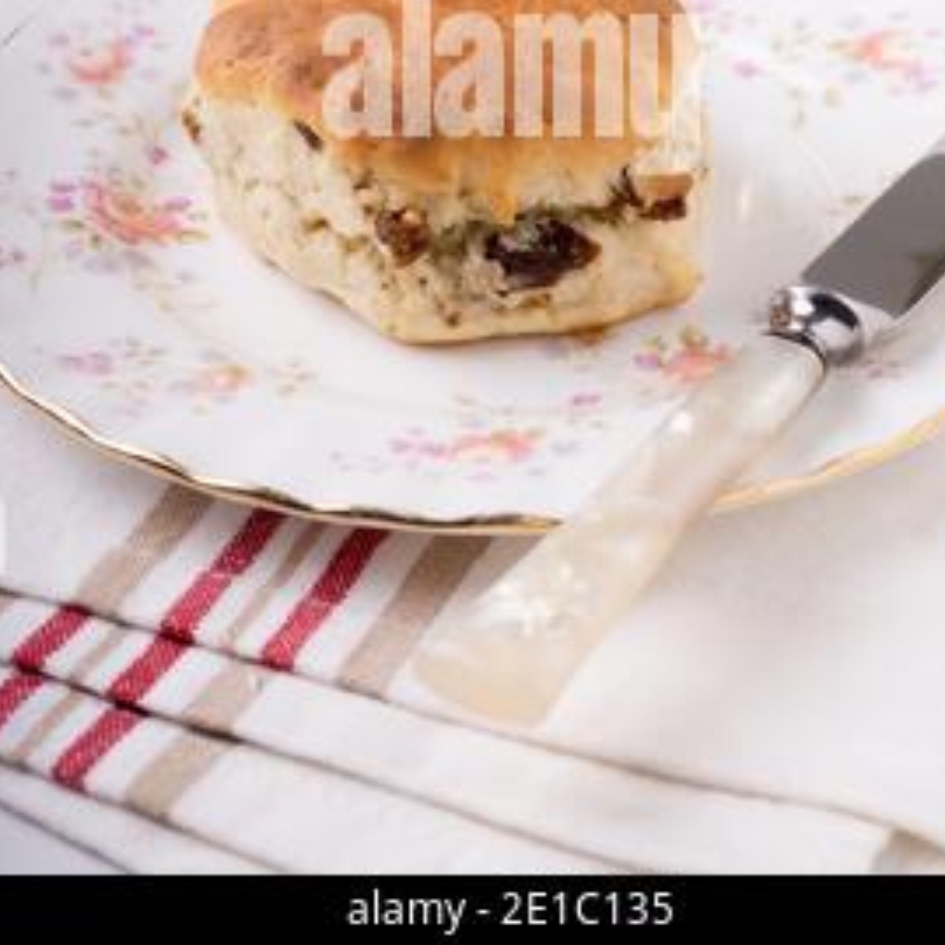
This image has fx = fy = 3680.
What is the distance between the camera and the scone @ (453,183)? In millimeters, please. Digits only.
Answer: 494
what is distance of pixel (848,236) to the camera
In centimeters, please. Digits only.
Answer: 51.2
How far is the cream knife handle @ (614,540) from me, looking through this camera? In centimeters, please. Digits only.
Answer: 45.0
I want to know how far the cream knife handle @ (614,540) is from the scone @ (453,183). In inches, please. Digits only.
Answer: 2.5
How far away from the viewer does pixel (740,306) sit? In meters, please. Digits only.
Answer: 0.510
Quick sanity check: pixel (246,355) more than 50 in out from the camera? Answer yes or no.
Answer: No
